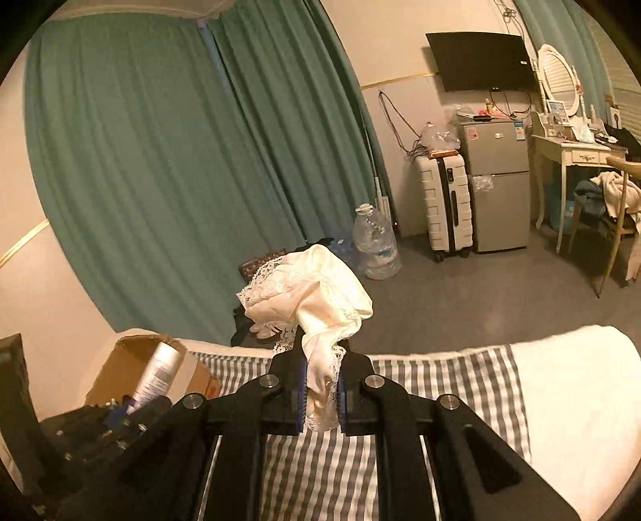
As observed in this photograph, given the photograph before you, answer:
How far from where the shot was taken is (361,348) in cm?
108.1

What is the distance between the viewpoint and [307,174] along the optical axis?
1697 mm

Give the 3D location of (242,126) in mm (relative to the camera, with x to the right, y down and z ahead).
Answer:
(-576, -1043, 1565)

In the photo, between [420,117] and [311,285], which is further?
[420,117]

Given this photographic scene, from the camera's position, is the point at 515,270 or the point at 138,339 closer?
the point at 138,339

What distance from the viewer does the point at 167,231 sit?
105.2cm

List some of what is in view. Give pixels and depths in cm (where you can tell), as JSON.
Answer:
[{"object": "checked cloth", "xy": [440, 380], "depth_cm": 27.2}, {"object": "dressing table", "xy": [573, 152]}, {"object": "cream lace-trimmed cloth", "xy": [313, 288]}, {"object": "tube", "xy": [158, 373]}, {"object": "box", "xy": [132, 361], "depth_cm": 40.5}]

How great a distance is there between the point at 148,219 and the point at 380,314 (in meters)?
1.249

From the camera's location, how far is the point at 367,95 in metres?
1.306

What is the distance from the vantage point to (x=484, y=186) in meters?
1.043

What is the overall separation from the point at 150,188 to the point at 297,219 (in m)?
1.240

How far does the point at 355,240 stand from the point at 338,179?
0.566 m

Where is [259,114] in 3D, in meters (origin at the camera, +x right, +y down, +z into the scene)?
(-0.437, -1.108, 1.512)

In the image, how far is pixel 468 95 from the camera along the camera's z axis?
101.6cm

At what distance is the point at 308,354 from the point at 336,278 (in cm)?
4.8

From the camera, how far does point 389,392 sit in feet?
0.240

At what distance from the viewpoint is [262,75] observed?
4.230 ft

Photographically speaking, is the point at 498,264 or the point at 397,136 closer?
the point at 498,264
